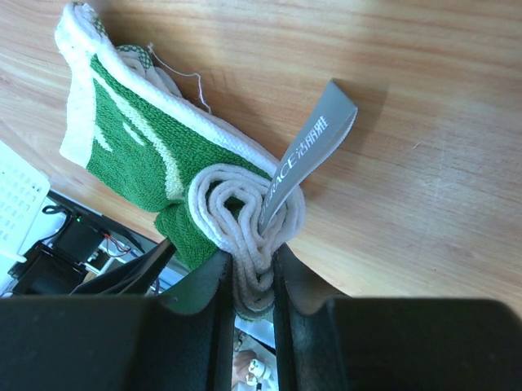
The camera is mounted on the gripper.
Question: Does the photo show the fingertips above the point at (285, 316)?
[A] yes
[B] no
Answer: [A] yes

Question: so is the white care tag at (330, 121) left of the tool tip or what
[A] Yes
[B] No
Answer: [B] No

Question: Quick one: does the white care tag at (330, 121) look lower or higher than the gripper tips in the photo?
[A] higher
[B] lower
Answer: [A] higher

